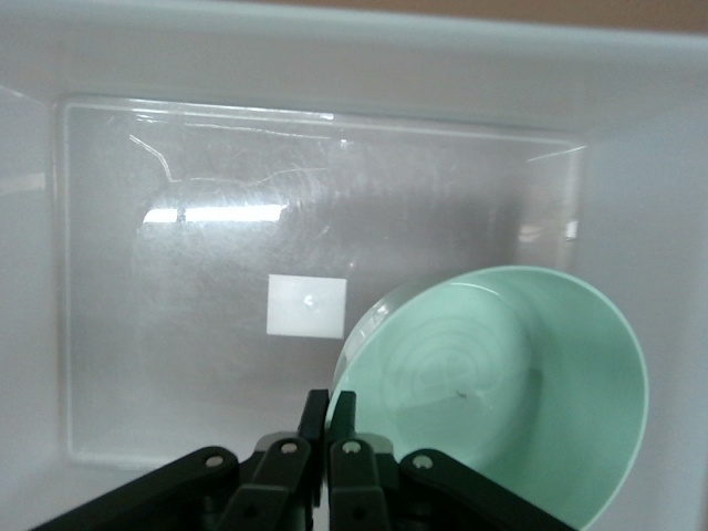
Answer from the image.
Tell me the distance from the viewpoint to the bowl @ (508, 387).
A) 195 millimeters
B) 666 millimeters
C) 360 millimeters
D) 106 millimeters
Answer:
A
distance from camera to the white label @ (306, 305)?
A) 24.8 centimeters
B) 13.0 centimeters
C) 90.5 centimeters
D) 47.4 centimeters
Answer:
A
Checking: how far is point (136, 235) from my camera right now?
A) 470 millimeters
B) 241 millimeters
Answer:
B
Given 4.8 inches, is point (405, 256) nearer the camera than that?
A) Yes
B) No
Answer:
B
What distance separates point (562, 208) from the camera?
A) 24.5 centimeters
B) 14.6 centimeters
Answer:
A
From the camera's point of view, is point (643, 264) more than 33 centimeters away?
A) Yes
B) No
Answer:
B
